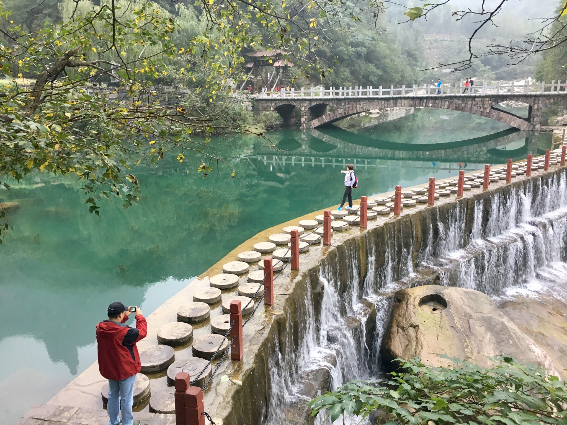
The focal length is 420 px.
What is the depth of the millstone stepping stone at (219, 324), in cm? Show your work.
Opposite edges: (222, 314), (222, 335)
Real span ≈ 26.2 cm
Span in the image = 335 - 314 = 21 px
Distance = focal length · real span / span in the image = 420 · 26.2 / 21 = 524.0 cm
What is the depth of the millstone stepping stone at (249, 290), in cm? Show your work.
Opposite edges: (237, 290), (264, 290)
Real span ≈ 38.2 cm
Span in the image = 264 - 237 = 27 px
Distance = focal length · real span / span in the image = 420 · 38.2 / 27 = 594.2 cm
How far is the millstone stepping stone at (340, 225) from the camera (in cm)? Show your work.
Opposite edges: (331, 225), (349, 225)
Real span ≈ 37.4 cm
Span in the image = 349 - 331 = 18 px
Distance = focal length · real span / span in the image = 420 · 37.4 / 18 = 872.7 cm
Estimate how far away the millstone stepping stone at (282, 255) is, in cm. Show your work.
Opposite edges: (272, 255), (291, 255)
Real span ≈ 32.7 cm
Span in the image = 291 - 272 = 19 px
Distance = focal length · real span / span in the image = 420 · 32.7 / 19 = 722.8 cm
